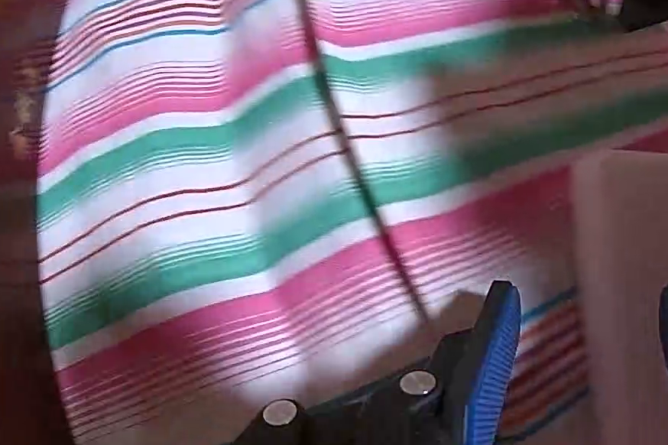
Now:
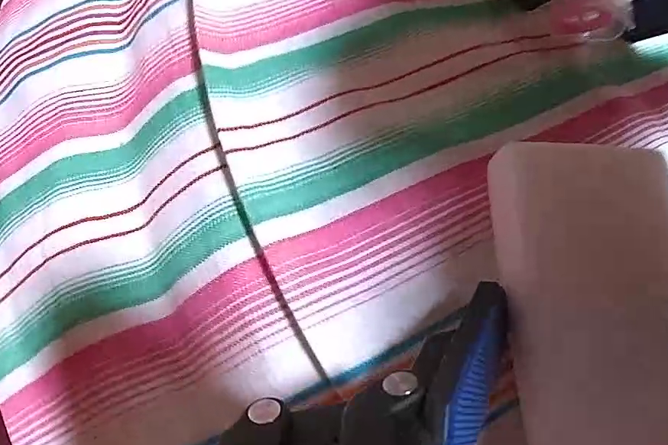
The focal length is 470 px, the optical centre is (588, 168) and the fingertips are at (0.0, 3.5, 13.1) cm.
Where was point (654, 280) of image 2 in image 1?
out of view
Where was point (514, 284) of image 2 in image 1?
[590, 279]
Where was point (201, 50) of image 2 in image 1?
[319, 41]
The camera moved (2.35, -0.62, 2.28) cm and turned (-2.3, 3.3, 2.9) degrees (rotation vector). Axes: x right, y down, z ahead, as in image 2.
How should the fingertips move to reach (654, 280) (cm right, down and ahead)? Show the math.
Same point in image 1: out of view, so can't triangulate
Depth by eye ≈ 14.1 cm
Right of the camera = (x - centre x) * depth / focal length = (654 - 588) * 14.1 / 470 = 2.0 cm
Down from the camera = (y - centre y) * depth / focal length = (280 - 168) * 14.1 / 470 = 3.4 cm
From the fingertips = (right, down, depth) - fingertips = (2.0, 3.4, 14.1) - (0.0, 3.5, 13.1) = (2.0, -0.1, 1.0) cm
If I closed now, would that point be between the fingertips? maybe
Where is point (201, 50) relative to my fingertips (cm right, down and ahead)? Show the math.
Same point in image 1: (319, 41)
Lens distortion: too large to triangulate
Depth by eye ≈ 12.1 cm
Right of the camera ≈ -13.8 cm
Down from the camera ≈ -4.2 cm
From the fingertips = (right, down, depth) - fingertips = (-13.8, -4.2, 12.1) - (0.0, 3.5, 13.1) = (-13.8, -7.7, -1.0) cm
If I closed now, would that point be between the fingertips? no
